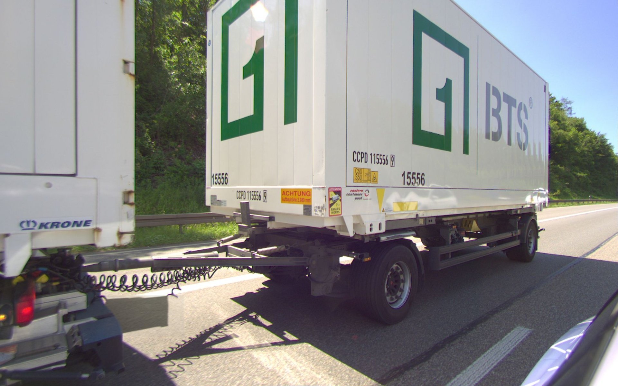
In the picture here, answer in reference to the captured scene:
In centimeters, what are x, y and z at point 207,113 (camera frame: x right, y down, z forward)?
(-63, -47, 207)

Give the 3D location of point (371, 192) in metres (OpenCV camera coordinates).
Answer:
(0.67, 0.03, 3.23)

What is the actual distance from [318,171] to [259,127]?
1291 mm

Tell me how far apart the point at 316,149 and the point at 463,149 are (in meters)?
2.47

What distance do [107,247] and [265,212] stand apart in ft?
19.4

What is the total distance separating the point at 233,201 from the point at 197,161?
273cm

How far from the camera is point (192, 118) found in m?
2.02

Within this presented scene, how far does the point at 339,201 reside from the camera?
3.05 m

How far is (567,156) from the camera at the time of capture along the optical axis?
7909 centimetres

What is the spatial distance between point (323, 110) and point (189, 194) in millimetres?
1701

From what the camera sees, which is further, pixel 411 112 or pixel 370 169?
pixel 411 112

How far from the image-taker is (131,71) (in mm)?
1795

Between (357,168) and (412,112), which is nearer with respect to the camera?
(357,168)

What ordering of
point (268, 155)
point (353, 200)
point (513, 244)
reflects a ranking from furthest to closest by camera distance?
point (513, 244), point (268, 155), point (353, 200)

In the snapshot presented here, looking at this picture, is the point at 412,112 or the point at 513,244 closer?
the point at 412,112

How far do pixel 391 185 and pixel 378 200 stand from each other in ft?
0.83

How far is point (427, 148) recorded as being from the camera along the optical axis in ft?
12.8

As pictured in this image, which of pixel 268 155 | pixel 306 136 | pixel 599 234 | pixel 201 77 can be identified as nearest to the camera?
pixel 201 77

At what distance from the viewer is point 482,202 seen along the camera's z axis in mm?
4966

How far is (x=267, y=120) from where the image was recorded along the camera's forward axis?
13.3 feet

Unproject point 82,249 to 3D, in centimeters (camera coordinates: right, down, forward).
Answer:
(-519, 135, 745)

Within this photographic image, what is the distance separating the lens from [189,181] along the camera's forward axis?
201cm

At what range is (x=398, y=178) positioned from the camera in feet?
11.7
